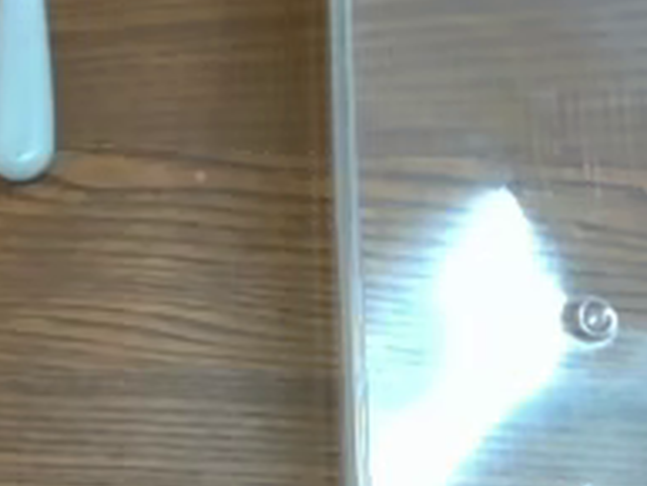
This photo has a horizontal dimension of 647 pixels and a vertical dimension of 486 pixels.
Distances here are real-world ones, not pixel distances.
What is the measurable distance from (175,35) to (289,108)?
0.045 meters

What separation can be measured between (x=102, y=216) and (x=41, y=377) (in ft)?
0.177

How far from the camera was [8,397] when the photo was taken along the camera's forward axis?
1.039 ft

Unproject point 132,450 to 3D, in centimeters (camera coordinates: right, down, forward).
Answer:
(-5.7, 6.2, 31.6)

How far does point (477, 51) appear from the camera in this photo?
1.220ft

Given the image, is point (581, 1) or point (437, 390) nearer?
point (437, 390)

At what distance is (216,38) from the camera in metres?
0.362

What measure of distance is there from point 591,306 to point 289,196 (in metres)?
0.101

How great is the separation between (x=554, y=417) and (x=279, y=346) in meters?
0.086

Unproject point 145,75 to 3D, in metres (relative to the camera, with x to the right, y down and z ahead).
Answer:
(-0.058, -0.054, 0.355)

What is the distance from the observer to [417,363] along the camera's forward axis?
13.19 inches

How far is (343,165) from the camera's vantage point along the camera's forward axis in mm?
342

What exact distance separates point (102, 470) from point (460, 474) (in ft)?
0.350

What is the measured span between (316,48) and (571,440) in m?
0.149

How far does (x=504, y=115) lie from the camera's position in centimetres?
36.5

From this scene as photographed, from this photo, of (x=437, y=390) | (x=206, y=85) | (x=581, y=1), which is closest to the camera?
(x=437, y=390)

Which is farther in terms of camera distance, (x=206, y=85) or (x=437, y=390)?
(x=206, y=85)

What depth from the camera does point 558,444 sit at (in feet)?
1.091

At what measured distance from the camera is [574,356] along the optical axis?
13.47 inches

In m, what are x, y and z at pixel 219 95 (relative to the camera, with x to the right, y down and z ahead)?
(-0.034, -0.047, 0.356)

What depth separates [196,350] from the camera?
0.328 meters

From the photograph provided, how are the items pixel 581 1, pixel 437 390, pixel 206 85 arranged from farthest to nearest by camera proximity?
pixel 581 1, pixel 206 85, pixel 437 390
